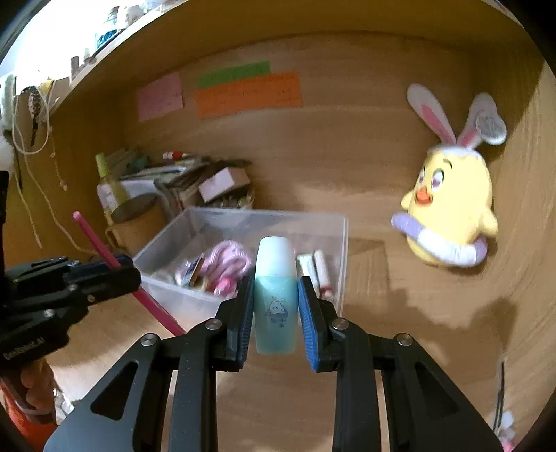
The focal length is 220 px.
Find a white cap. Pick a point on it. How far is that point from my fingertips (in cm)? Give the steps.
Where the fingertips would meet: pixel (275, 290), depth: about 12.9 cm
White cap: pixel (276, 257), depth: about 13.0 cm
Ahead = object depth - fingertip depth = 13.0 - 12.9 = 0.1 cm
Right of the fingertips: about 0.1 cm
Down from the fingertips: about -2.1 cm
Total distance = sqrt(ahead^2 + right^2 + down^2) = sqrt(0.1^2 + 0.1^2 + (-2.1)^2) = 2.1 cm
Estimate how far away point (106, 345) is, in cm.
21.0
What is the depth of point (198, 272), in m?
0.280
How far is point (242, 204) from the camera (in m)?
0.380
